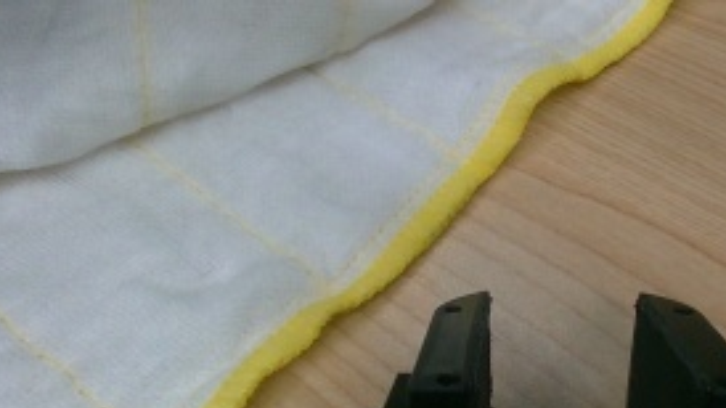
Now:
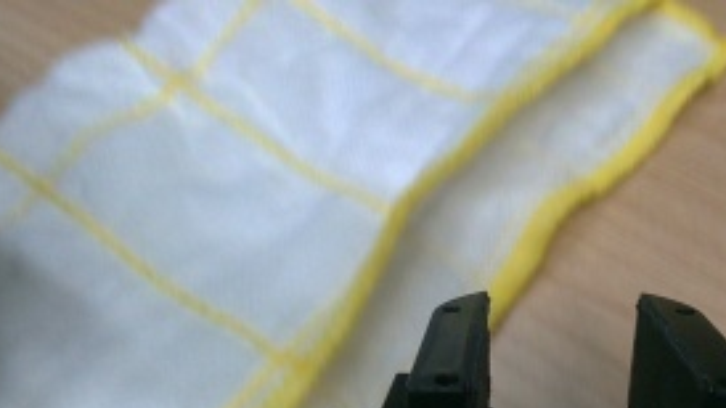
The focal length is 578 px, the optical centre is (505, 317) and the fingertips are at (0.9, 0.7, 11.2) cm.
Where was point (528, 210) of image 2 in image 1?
[509, 87]
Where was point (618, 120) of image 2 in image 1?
[610, 8]
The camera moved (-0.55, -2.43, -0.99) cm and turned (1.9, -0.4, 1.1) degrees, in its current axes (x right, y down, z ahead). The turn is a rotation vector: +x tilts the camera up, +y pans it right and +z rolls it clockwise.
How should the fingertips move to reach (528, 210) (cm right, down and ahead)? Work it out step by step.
In image 1: (509, 87)
Lens distortion: small
Corrected for the turn = (509, 87) rotated by (-1.9, 0.4, -1.1) degrees = (509, 109)
Shift in y = 109 - 210 = -101 px
Pixels from centre = 109 - 317 = -208 px
Depth = (focal length * move down - pixels from centre * move ahead) / shift = (578 * (-2.43) - (-208) * (-0.99)) / (-101) = (-1404.54 - 205.92) / (-101) = -1610.46 / (-101) = 15.9 cm
Right of the camera = (x - centre x) * depth / focal length = (528 - 505) * 15.9 / 578 = 0.6 cm
Down from the camera = (y - centre y) * depth / focal length = (210 - 317) * 15.9 / 578 = -2.9 cm
From the fingertips = (right, down, depth) - fingertips = (0.6, -2.9, 15.9) - (0.9, 0.7, 11.2) = (-0.3, -3.6, 4.7) cm
Between the fingers? no
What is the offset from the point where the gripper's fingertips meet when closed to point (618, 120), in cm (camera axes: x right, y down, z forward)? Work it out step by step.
In image 1: (610, 8)
Lens distortion: small
Corrected for the turn = (610, 8) rotated by (-1.9, 0.4, -1.1) degrees = (607, 30)
Shift in y = 30 - 120 = -90 px
Pixels from centre = 30 - 317 = -287 px
Depth = (focal length * move down - pixels from centre * move ahead) / shift = (578 * (-2.43) - (-287) * (-0.99)) / (-90) = (-1404.54 - 284.13) / (-90) = -1688.67 / (-90) = 18.8 cm
Right of the camera = (x - centre x) * depth / focal length = (618 - 505) * 18.8 / 578 = 3.7 cm
Down from the camera = (y - centre y) * depth / focal length = (120 - 317) * 18.8 / 578 = -6.4 cm
From the fingertips = (right, down, depth) - fingertips = (3.7, -6.4, 18.8) - (0.9, 0.7, 11.2) = (2.8, -7.1, 7.6) cm
Between the fingers? no
